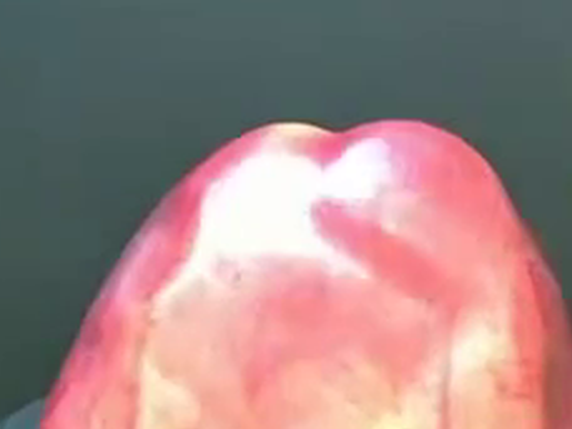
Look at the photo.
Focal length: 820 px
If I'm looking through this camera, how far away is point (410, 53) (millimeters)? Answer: 198
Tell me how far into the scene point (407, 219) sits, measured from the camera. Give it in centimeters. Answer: 9.1
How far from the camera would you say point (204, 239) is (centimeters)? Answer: 8.8
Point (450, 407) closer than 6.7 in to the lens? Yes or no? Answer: yes
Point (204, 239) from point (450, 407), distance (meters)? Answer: 0.031
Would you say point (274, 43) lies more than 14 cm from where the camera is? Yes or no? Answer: yes
